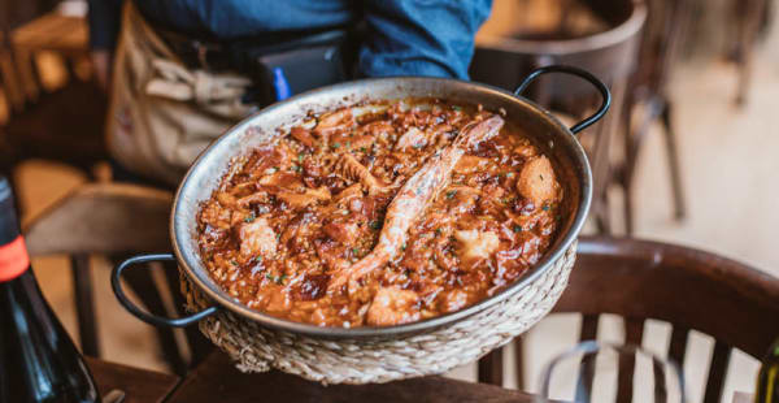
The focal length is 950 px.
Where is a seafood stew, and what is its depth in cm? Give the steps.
Position in the image: (382, 216)
Edge pixels: (197, 242), (561, 187)
Apparent span = √((561 − 197)² + (242 − 187)²) = 368 px
Real span ≈ 31.0 cm
Depth = focal length × real span ÷ apparent span = 950 × 31.0 ÷ 368 = 80.0 cm
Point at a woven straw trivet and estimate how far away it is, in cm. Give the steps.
Position in the image: (384, 351)
Edge pixels: (205, 336), (548, 312)
Apparent span = √((548 − 205)² + (336 − 312)²) = 344 px
Real span ≈ 25.1 cm
Depth = focal length × real span ÷ apparent span = 950 × 25.1 ÷ 344 = 69.3 cm
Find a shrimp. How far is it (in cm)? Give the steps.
Position in the image: (417, 199)
Edge pixels: (336, 289), (492, 116)
Apparent span = √((492 − 336)² + (289 − 116)²) = 233 px
Real span ≈ 19.6 cm
Depth = focal length × real span ÷ apparent span = 950 × 19.6 ÷ 233 = 79.9 cm
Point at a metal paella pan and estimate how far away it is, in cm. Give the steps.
Position in the image: (396, 339)
Edge pixels: (131, 312), (591, 187)
Apparent span = √((591 − 131)² + (312 − 187)²) = 477 px
Real span ≈ 35.3 cm
Depth = focal length × real span ÷ apparent span = 950 × 35.3 ÷ 477 = 70.3 cm
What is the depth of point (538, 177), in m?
0.79
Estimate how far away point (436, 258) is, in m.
0.76
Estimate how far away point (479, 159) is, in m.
0.84
